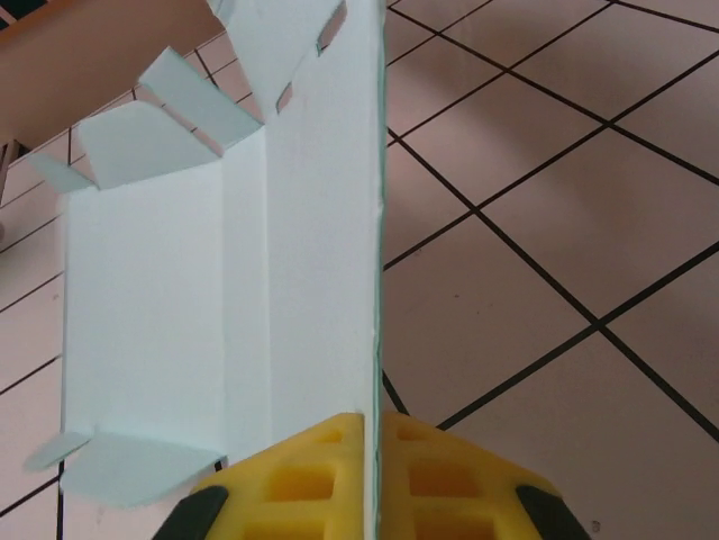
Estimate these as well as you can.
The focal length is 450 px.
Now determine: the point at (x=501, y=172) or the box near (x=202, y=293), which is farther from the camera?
point at (x=501, y=172)
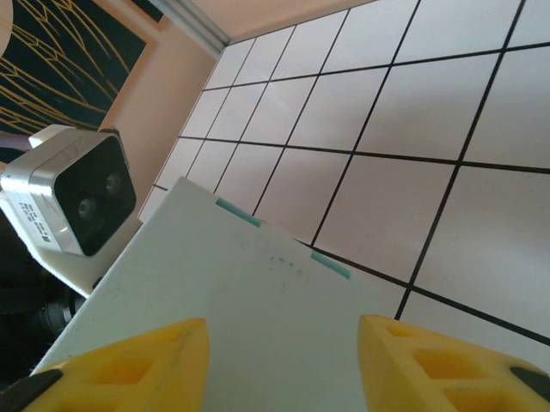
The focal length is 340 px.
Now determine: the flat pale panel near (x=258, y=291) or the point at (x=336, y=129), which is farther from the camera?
point at (x=336, y=129)
